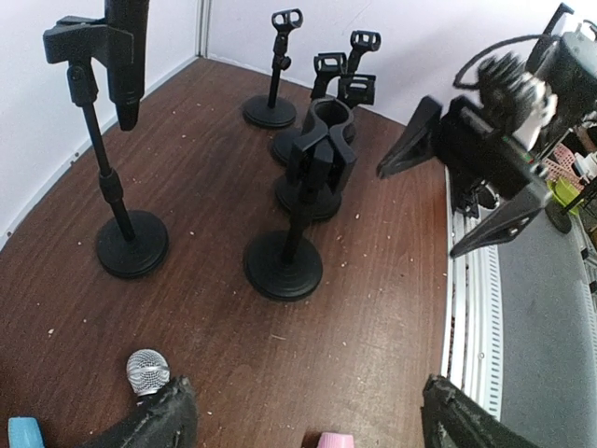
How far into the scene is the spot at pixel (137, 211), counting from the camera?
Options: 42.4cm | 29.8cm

42.4cm

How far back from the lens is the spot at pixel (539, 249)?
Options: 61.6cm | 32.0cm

61.6cm

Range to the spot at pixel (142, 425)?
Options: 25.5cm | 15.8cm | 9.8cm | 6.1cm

6.1cm

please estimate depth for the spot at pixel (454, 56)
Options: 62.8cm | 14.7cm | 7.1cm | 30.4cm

62.8cm

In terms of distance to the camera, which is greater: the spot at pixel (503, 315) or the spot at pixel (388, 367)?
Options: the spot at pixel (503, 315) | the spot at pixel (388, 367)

the spot at pixel (503, 315)

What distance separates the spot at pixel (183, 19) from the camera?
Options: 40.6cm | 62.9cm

62.9cm

